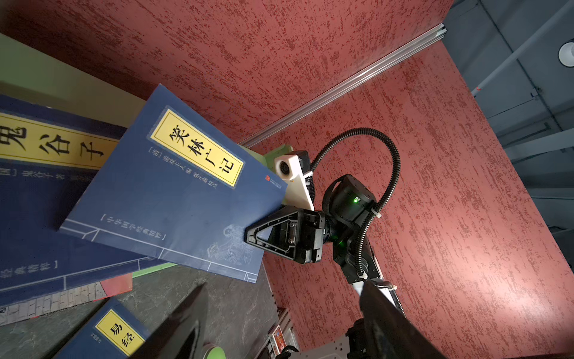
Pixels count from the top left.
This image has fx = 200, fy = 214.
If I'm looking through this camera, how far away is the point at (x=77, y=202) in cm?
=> 14.0cm
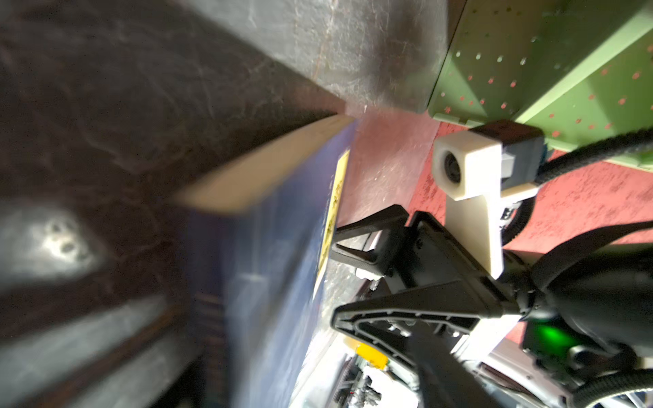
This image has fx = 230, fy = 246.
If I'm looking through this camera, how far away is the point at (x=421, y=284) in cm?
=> 18.2cm
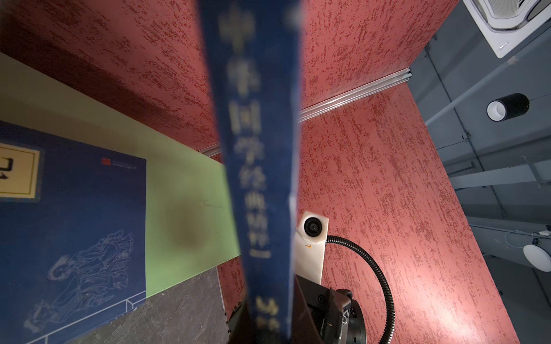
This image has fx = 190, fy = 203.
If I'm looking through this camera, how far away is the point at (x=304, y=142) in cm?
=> 83.7cm
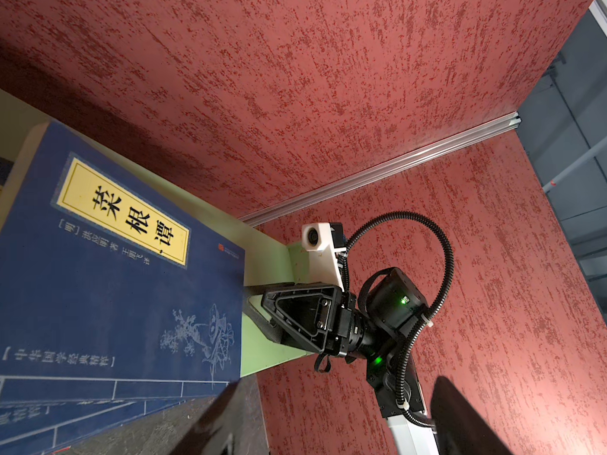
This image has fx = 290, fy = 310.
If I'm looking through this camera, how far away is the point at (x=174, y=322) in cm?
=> 22.2cm
